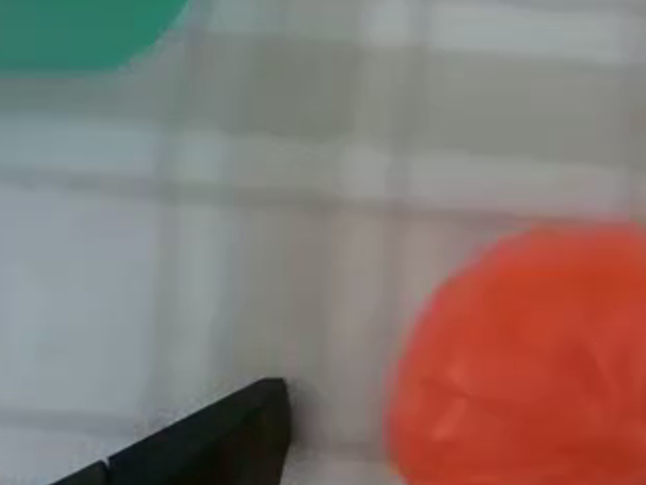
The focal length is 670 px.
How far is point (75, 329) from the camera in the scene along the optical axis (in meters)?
0.114

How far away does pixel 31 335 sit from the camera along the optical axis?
11.5 cm

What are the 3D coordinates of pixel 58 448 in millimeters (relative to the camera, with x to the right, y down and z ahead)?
(-41, 33, 112)

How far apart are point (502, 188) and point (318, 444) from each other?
50 mm

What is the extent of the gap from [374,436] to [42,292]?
0.058m

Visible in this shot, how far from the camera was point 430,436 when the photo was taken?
0.246 ft

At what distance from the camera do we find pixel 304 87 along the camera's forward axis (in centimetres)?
11.1

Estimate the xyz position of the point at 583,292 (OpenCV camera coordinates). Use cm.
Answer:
(3.0, 0.6, 7.3)

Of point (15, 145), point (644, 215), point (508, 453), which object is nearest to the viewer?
point (508, 453)

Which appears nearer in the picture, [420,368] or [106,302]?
[420,368]

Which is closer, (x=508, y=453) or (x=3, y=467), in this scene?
(x=508, y=453)

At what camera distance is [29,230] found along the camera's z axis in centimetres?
11.7

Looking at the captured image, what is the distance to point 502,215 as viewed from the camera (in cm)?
10.3

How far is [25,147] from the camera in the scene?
0.390ft

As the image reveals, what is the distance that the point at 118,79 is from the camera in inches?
4.61

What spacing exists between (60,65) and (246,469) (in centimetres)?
7.0

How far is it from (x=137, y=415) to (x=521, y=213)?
0.069m

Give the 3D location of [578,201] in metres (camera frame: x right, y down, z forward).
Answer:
(0.040, -0.007, 0.100)

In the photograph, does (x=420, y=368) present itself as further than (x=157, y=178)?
No

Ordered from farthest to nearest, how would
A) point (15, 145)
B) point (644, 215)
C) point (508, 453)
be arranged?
point (15, 145), point (644, 215), point (508, 453)

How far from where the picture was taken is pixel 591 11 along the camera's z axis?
0.103 meters

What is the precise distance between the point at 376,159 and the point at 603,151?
0.036 metres
